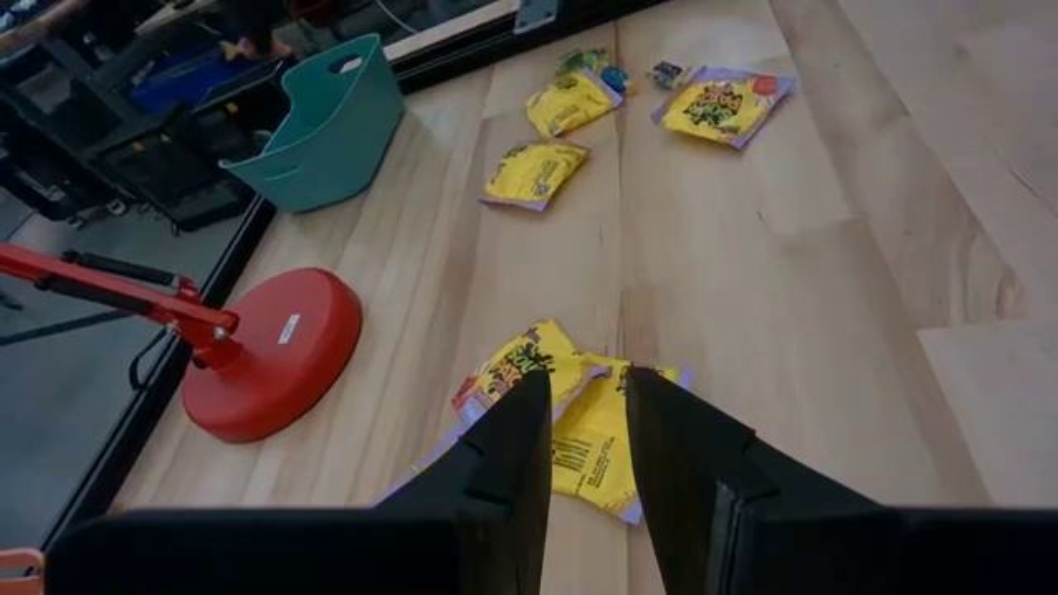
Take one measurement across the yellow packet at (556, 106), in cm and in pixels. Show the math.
Actual size ≈ 7.5 cm
Edges: (529, 120), (605, 84)
Apparent size = √((605 − 529)² + (120 − 84)²) = 84 px
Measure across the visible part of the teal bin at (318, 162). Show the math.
Actual size ≈ 19.6 cm
Edges: (273, 202), (382, 53)
Apparent size = √((382 − 273)² + (202 − 53)²) = 185 px
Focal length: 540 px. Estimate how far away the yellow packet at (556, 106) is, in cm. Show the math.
Depth = focal length × actual size ÷ apparent size = 540 × 7.5 ÷ 84 = 48.2 cm
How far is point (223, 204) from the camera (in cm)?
262.7
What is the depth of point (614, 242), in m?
0.36
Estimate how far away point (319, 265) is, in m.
0.48
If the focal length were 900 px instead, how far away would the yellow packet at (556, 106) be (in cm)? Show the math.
Depth = focal length × actual size ÷ apparent size = 900 × 7.5 ÷ 84 = 80.4 cm
